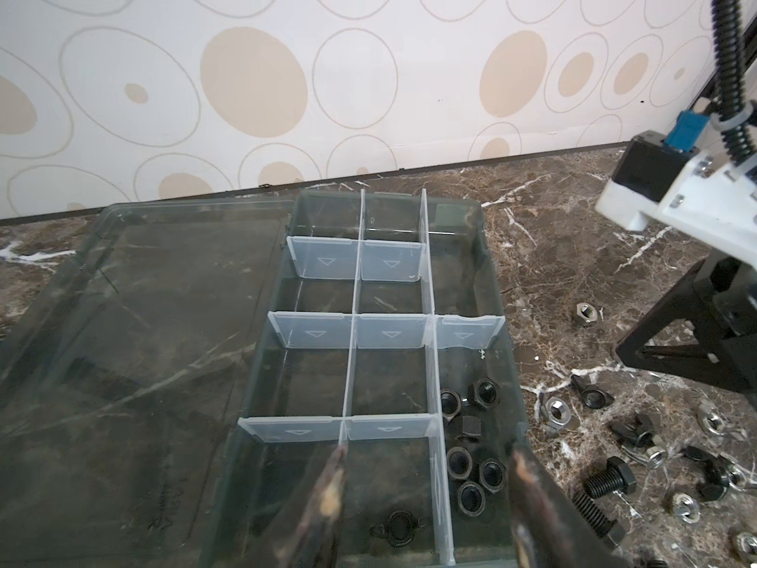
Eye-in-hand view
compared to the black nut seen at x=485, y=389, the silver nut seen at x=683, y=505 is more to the right in this shot.
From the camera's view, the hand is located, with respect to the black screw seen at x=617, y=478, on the left.
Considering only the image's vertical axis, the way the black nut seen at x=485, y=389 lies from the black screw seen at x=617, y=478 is up.
